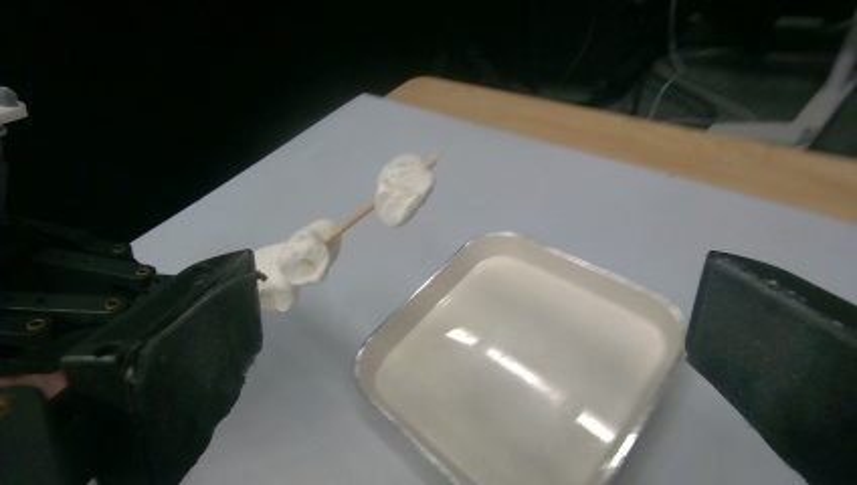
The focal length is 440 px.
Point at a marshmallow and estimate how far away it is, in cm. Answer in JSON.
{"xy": [405, 176], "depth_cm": 14.7}
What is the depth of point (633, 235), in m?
0.310
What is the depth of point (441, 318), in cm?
29.6
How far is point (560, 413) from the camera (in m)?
0.233
